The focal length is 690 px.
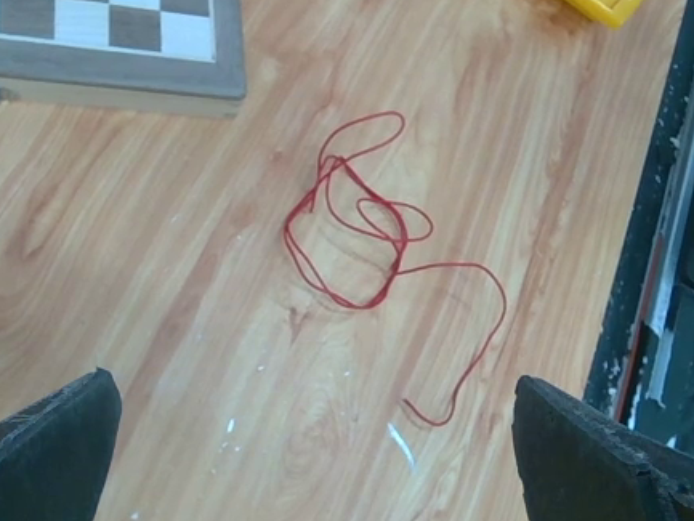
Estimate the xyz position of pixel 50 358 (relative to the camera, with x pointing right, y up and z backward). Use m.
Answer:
(-0.161, -0.053, -0.365)

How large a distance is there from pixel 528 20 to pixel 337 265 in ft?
0.947

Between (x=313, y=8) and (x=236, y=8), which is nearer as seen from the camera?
(x=236, y=8)

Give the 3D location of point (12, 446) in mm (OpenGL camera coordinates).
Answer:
(-48, -27, -95)

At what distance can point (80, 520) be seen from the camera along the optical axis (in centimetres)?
12.1

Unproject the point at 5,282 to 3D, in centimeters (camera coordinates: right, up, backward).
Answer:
(-18.7, -1.2, -37.0)

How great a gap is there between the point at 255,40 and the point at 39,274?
0.716 ft

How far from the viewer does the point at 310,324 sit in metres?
0.425

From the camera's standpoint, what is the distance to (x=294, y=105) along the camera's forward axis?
47.7 cm

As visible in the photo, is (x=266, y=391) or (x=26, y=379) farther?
(x=266, y=391)

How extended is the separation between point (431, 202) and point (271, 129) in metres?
0.121

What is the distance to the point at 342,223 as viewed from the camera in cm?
45.1

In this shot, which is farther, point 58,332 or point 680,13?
point 680,13

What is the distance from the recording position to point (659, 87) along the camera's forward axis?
24.28 inches

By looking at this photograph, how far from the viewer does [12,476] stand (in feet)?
0.305

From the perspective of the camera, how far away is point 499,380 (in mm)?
460

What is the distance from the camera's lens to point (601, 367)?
50.0 centimetres

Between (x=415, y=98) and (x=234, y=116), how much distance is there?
140 millimetres

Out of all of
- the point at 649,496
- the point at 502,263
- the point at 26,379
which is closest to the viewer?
the point at 649,496

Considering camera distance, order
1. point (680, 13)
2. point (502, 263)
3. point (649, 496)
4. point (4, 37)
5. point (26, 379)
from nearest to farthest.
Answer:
point (649, 496), point (26, 379), point (4, 37), point (502, 263), point (680, 13)

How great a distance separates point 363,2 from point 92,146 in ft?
0.772

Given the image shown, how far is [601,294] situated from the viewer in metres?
0.517

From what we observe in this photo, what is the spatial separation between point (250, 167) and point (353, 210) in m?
0.073
